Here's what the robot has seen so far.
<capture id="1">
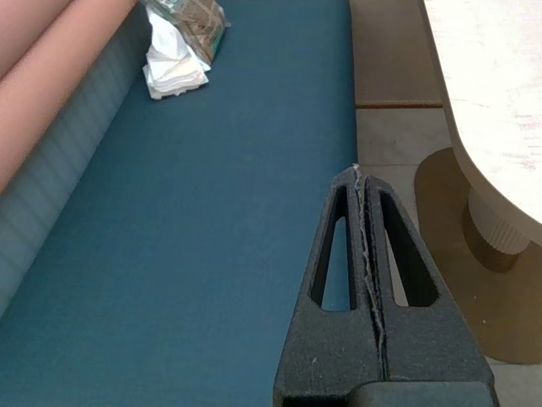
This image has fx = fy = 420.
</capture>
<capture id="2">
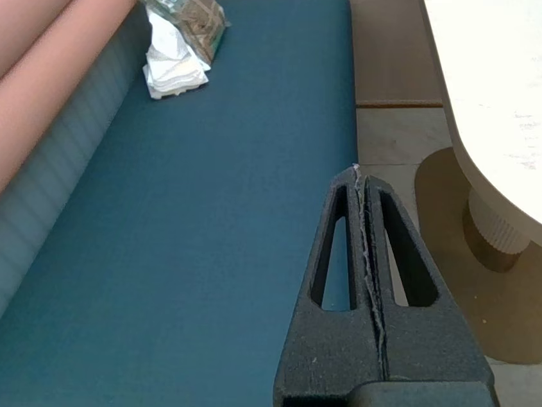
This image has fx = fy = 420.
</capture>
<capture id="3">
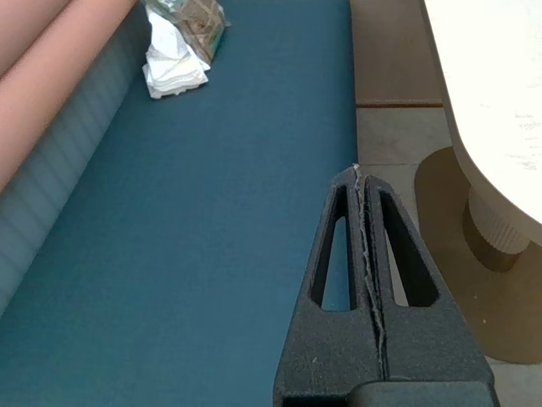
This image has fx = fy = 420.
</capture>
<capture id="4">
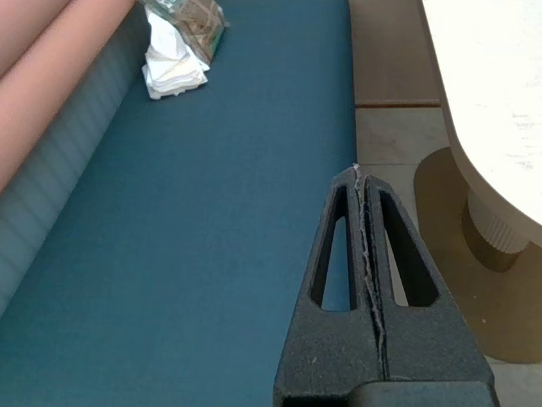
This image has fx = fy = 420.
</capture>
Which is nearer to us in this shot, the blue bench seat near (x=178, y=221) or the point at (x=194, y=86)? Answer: The blue bench seat near (x=178, y=221).
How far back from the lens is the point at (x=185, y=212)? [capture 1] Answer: 28.9 inches.
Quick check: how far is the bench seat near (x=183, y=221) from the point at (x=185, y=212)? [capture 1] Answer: 0.8 inches.
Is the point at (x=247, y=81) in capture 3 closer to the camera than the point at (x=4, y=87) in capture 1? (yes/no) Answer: No.
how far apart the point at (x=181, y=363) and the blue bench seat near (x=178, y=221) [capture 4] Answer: 9.5 inches.
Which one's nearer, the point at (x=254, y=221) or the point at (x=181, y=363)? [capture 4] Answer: The point at (x=181, y=363).
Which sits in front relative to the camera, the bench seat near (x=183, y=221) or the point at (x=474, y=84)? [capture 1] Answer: The point at (x=474, y=84).
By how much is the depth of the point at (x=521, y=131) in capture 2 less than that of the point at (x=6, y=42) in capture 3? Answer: 10.6 inches.
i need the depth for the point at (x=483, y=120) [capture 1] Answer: 14.4 inches.
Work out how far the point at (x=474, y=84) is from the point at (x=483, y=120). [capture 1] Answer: 2.3 inches.
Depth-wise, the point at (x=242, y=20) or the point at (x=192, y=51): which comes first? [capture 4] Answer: The point at (x=192, y=51).
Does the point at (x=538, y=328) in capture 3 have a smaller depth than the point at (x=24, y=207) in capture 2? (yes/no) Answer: No.
